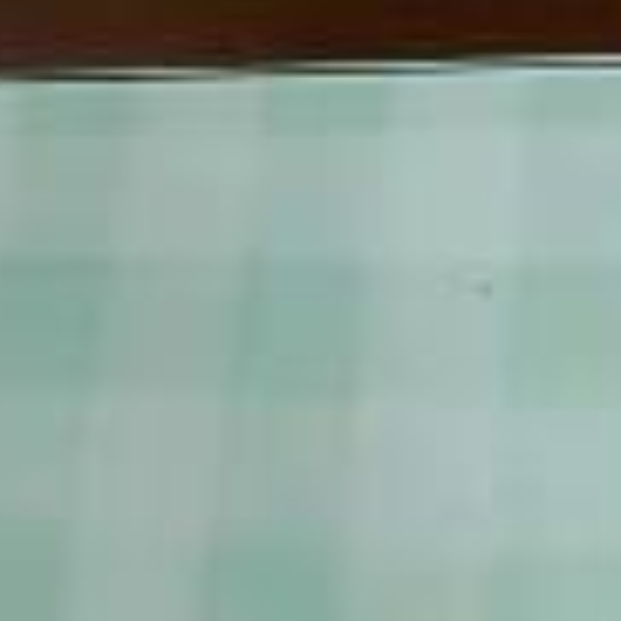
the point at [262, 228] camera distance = 48.5 cm.
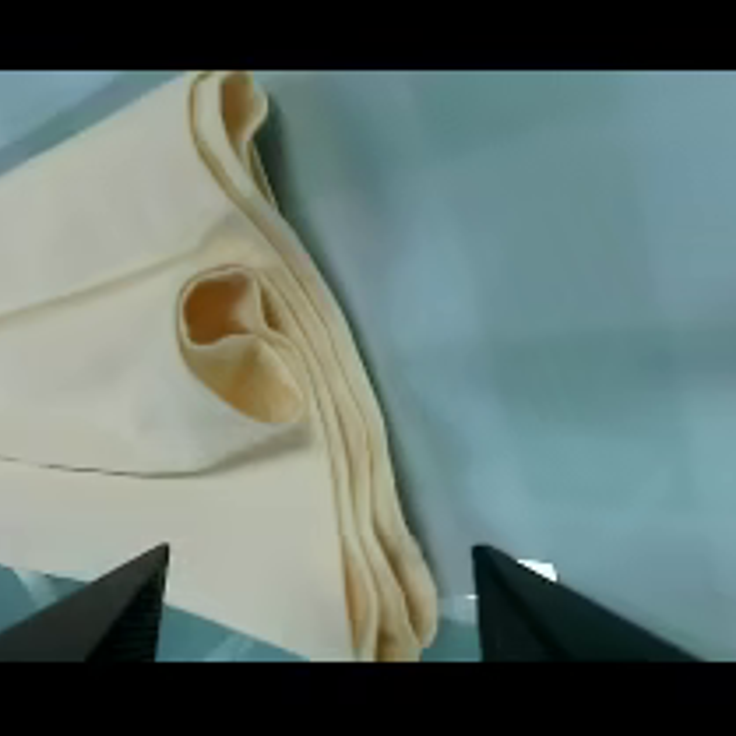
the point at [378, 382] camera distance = 22.2 cm.
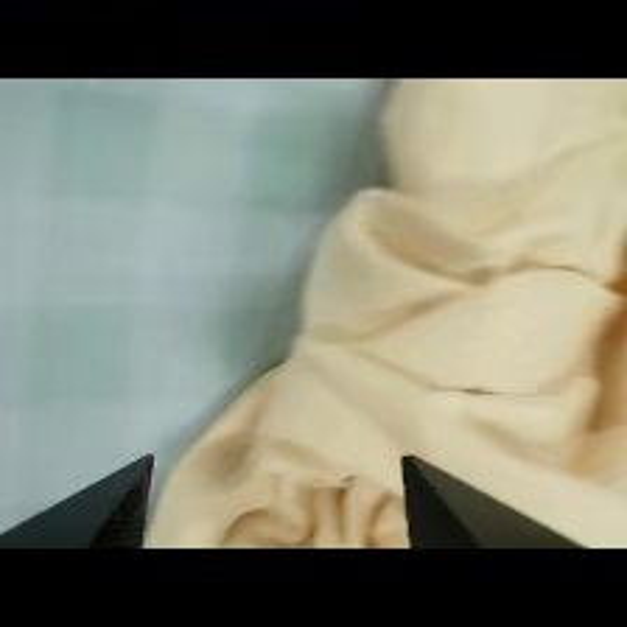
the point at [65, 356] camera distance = 26.9 cm.
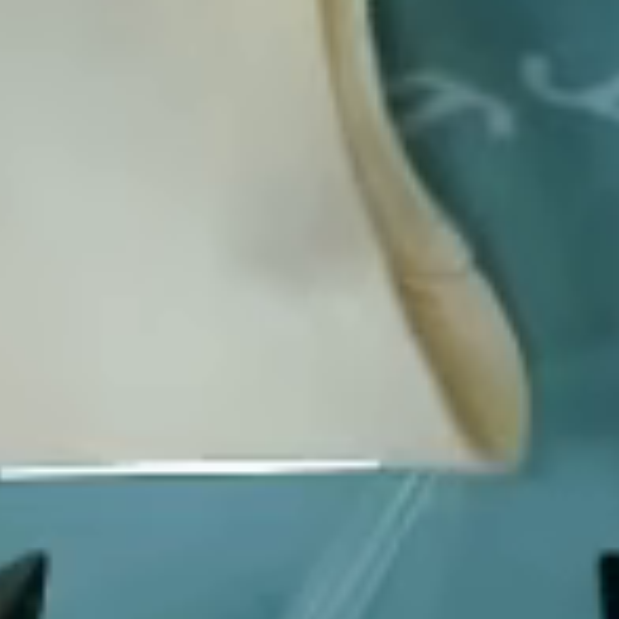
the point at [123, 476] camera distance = 23.7 cm.
